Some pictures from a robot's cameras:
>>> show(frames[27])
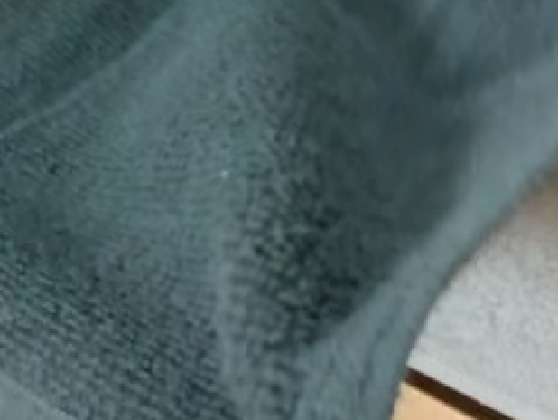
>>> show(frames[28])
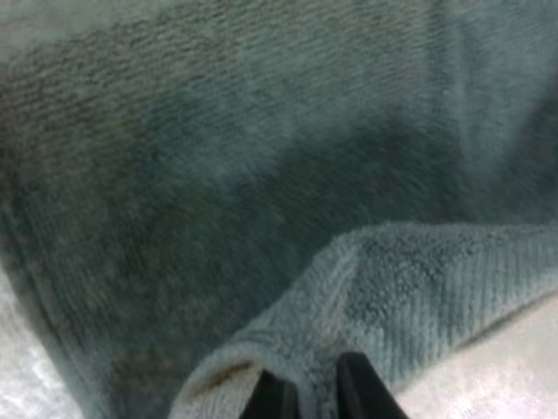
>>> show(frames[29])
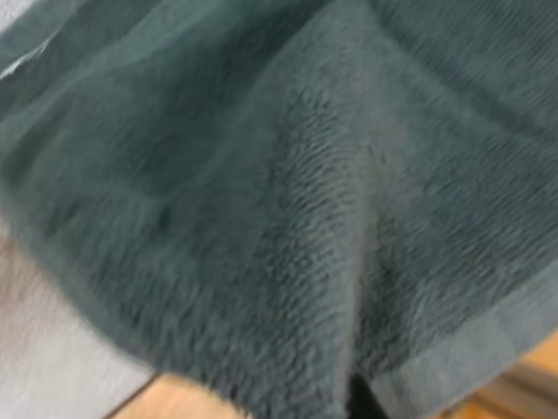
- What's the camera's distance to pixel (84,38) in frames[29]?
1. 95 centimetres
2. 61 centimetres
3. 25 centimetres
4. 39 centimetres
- 3
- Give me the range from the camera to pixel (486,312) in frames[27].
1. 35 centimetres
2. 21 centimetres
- 1
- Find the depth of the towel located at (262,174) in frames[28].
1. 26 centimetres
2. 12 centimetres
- 2
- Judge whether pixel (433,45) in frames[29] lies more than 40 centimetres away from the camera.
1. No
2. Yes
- 1
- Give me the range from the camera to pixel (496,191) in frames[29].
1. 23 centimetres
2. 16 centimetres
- 1
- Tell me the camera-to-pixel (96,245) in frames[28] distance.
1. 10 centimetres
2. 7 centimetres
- 1
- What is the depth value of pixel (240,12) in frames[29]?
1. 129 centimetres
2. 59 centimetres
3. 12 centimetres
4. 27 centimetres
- 4
